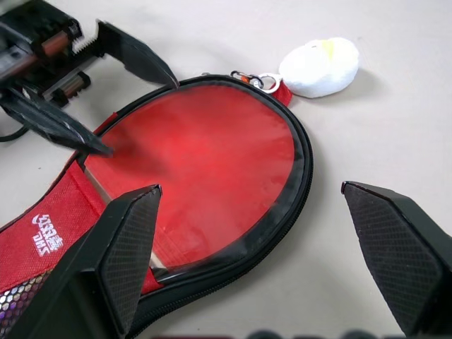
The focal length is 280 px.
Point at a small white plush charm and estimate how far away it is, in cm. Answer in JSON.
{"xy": [319, 68], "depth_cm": 22.0}
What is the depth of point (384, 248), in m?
0.077
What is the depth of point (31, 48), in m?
0.165
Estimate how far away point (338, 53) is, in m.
0.218
